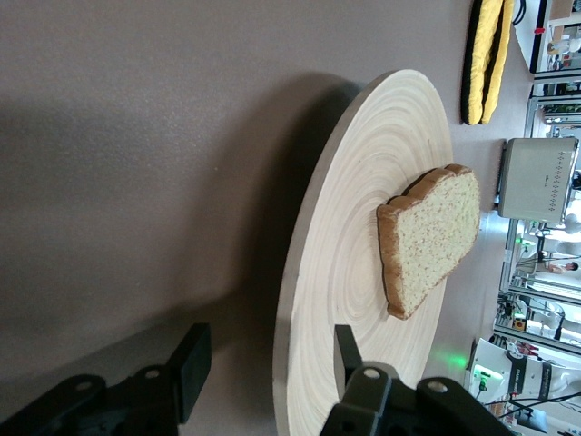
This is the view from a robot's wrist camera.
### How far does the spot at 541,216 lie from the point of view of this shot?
The depth of the spot at 541,216 is 103.8 cm.

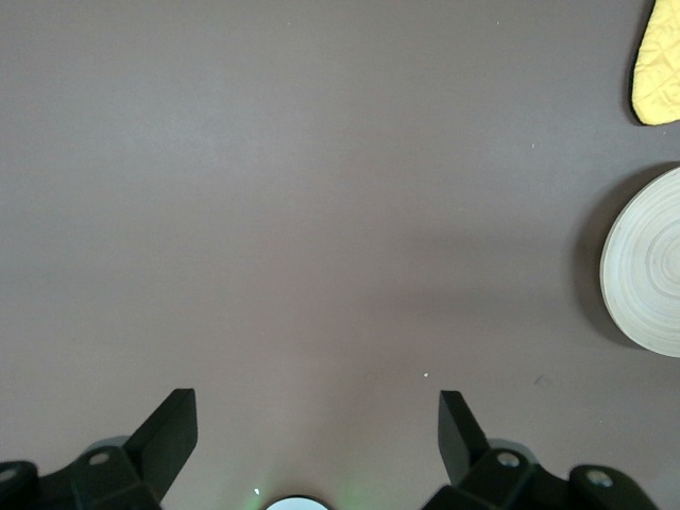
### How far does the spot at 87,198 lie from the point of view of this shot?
The depth of the spot at 87,198 is 62.2 cm.

